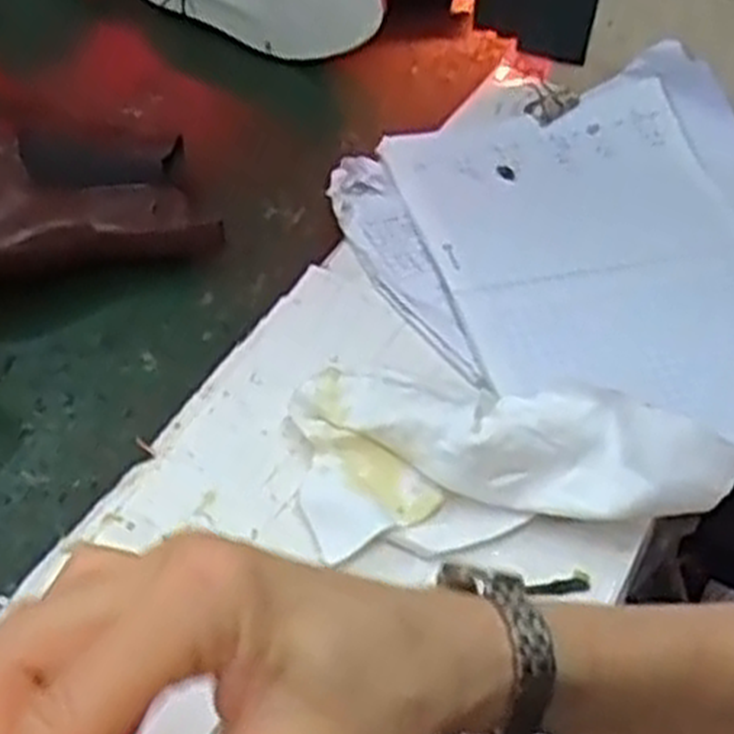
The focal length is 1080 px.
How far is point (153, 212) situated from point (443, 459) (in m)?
0.280

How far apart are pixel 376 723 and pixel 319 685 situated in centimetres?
1.8

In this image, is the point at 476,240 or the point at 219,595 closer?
the point at 219,595

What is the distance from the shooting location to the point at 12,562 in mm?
543

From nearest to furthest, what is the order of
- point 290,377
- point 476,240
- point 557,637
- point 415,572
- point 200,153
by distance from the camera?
point 557,637 → point 415,572 → point 290,377 → point 476,240 → point 200,153

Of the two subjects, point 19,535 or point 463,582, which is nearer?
point 463,582

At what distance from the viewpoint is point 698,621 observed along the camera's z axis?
342 millimetres

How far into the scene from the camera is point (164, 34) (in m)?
0.939

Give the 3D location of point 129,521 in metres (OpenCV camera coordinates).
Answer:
(-0.114, 0.074, 0.524)

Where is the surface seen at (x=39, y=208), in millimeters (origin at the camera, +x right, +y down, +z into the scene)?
(-204, -99, 675)

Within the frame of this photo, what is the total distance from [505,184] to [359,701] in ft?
1.619

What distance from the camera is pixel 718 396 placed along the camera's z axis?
0.589 meters

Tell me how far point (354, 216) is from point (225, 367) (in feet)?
0.477

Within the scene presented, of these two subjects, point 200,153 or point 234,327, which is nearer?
point 234,327

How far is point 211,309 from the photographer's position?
671mm

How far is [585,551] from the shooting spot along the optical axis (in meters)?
0.522

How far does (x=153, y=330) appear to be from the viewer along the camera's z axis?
0.652 m

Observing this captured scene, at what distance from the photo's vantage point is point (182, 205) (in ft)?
2.280

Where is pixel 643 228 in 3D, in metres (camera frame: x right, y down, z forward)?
(0.173, -0.087, 0.671)

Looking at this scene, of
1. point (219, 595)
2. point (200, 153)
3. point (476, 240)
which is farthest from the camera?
point (200, 153)

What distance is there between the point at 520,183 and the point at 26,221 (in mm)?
316

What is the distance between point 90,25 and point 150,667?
0.838m

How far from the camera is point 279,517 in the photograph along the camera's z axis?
529 millimetres
